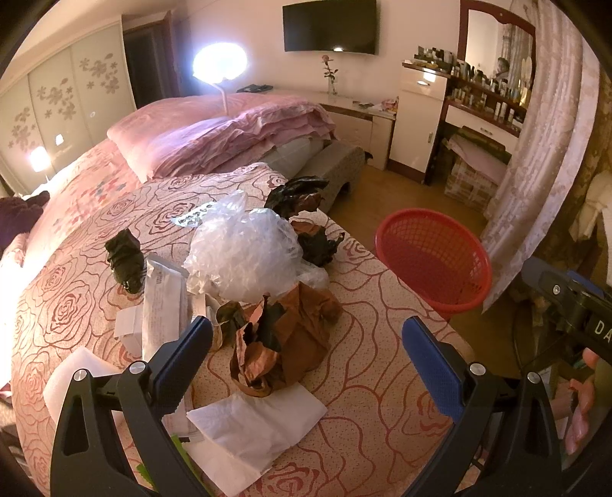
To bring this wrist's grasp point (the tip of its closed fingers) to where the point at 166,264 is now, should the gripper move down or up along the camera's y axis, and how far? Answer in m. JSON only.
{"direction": "up", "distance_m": 0.025}

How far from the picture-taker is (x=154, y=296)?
0.554ft

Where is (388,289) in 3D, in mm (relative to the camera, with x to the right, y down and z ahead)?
(84, 36, 228)

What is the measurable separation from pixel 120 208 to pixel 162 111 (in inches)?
43.45

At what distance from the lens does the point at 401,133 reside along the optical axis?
129.3cm

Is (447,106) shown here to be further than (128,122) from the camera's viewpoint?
No

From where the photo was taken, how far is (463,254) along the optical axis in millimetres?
362

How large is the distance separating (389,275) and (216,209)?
18.4 cm

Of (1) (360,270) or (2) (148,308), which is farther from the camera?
(1) (360,270)

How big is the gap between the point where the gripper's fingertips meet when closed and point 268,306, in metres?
0.030

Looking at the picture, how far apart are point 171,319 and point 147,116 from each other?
5.067 ft

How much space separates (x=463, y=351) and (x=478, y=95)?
67.10 inches

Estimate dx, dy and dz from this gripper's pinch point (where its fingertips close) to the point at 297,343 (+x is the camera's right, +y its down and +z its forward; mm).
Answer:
(-5, 25, 21)

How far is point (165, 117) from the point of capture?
2.854 feet

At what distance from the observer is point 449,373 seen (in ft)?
0.205

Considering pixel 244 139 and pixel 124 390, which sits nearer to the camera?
pixel 124 390

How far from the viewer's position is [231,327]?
0.179 m

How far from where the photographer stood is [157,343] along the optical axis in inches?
5.81

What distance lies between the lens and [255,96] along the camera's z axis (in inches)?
41.40

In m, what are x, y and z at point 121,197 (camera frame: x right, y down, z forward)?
(-0.404, -0.126, 0.389)

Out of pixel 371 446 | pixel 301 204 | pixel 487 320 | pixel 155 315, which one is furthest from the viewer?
pixel 487 320

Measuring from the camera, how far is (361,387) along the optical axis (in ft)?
0.545

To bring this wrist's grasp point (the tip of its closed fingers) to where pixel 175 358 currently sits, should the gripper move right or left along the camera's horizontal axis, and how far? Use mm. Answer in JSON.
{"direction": "left", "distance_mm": 47}

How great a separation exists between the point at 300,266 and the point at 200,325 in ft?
0.381

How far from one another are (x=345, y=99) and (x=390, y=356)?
194.9 centimetres

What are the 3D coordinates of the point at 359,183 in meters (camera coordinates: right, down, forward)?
(0.342, -0.448, 1.416)

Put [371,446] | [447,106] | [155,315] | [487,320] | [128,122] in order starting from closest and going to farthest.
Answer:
1. [371,446]
2. [155,315]
3. [487,320]
4. [447,106]
5. [128,122]
